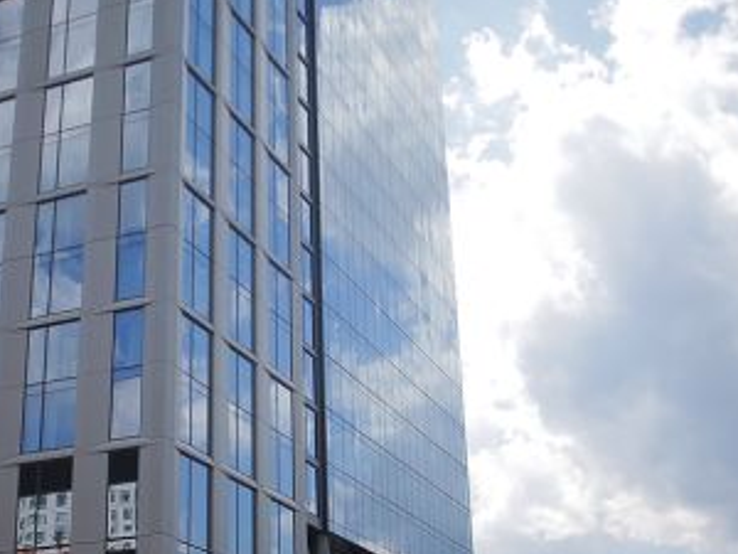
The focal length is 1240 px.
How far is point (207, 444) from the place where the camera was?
150 ft

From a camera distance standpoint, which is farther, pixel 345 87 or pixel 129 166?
pixel 345 87

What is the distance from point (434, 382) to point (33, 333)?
115 feet

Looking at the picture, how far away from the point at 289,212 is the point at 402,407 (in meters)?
16.2

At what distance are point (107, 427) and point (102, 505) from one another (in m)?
2.88

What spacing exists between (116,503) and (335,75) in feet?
108

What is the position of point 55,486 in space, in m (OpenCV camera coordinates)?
(-11.11, 7.41, 43.13)

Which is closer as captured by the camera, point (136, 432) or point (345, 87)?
point (136, 432)

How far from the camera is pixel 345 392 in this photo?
60.8 m

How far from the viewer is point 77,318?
45.6 meters

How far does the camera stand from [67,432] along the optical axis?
144 feet

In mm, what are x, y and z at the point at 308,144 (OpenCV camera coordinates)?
(-3096, -6711, 63107)

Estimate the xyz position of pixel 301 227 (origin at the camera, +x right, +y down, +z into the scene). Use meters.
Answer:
(-3.30, -2.35, 59.88)

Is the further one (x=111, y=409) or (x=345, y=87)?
(x=345, y=87)

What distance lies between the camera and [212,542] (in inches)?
1756

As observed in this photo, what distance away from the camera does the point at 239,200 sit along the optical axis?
5277 centimetres

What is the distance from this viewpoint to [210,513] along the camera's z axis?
45088 mm

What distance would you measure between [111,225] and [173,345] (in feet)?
19.1

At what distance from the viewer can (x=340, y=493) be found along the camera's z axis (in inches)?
2264

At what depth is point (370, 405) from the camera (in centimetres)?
6390

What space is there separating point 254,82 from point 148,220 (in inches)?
514
